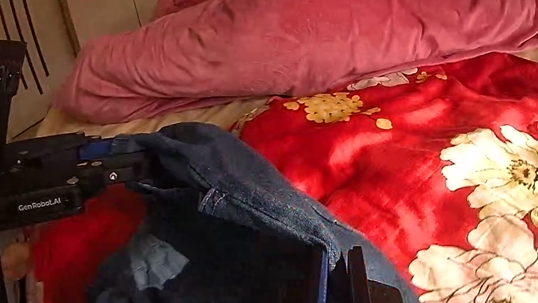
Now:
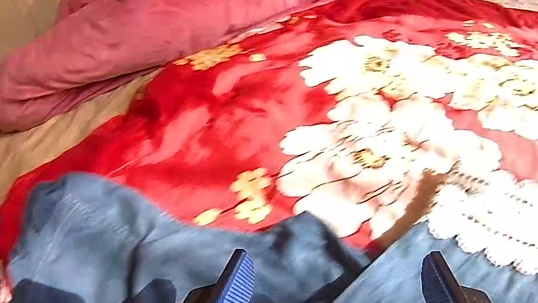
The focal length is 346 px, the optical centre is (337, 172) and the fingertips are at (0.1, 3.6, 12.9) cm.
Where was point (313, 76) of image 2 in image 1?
[455, 177]
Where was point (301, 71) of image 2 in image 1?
[442, 167]
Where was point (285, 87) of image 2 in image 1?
[421, 184]
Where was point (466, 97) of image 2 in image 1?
out of view
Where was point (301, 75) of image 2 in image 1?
[442, 172]
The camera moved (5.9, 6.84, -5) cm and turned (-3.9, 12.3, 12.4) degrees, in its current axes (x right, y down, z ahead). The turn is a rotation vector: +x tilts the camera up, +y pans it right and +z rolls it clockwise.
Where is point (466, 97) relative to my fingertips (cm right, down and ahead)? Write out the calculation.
In image 1: out of view, so can't triangulate
Estimated depth ~ 31.4 cm
Right of the camera ~ 12.6 cm
Down from the camera ~ -7.2 cm
Offset = (right, down, depth) - fingertips = (12.6, -7.2, 31.4) - (0.1, 3.6, 12.9) = (12.5, -10.8, 18.5) cm
Between the fingers? no
